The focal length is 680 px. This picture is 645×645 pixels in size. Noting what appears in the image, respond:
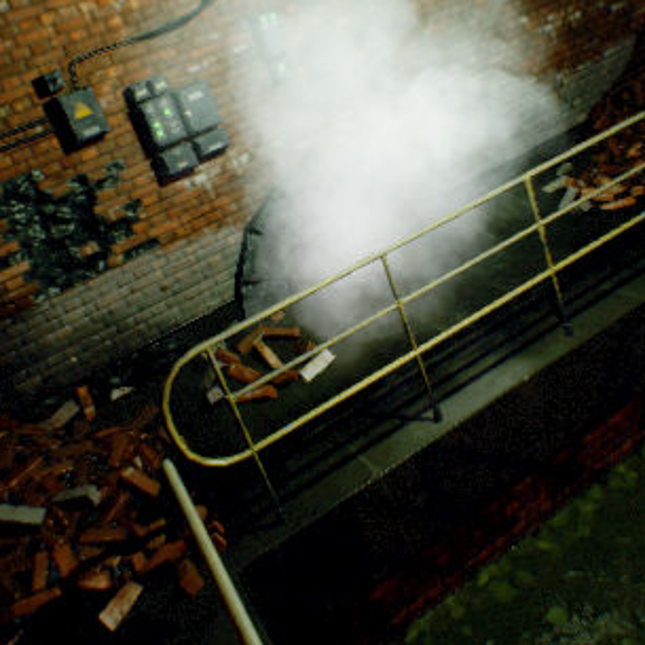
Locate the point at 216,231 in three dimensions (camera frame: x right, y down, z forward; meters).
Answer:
(-0.96, -0.86, 6.07)

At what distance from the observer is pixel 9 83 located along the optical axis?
5.06 meters

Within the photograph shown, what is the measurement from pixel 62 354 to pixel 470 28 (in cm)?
504

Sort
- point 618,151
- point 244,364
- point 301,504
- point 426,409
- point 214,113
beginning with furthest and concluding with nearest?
1. point 618,151
2. point 244,364
3. point 214,113
4. point 426,409
5. point 301,504

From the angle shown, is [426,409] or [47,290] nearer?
[426,409]

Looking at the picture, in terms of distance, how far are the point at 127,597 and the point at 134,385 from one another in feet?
6.59

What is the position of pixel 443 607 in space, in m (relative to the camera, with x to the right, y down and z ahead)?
(0.83, 1.93, 5.10)

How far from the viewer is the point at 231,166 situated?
597 cm

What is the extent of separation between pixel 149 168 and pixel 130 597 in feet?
10.6

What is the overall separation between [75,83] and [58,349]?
222 centimetres

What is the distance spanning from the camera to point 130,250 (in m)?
5.80

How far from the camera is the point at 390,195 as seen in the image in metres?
6.53

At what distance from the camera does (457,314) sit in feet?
19.2

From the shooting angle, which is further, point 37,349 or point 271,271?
point 271,271

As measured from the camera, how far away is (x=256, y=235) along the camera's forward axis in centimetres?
606

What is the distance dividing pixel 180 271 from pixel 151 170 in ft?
3.08

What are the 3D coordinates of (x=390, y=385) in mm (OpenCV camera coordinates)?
(527, 453, 5466)

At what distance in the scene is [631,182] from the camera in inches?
268

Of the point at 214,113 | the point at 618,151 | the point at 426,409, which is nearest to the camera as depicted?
the point at 426,409

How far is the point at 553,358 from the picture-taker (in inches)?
198

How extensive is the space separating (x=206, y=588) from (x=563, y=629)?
3.13m

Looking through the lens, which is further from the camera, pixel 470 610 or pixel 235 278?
pixel 235 278

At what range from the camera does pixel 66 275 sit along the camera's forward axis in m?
5.64
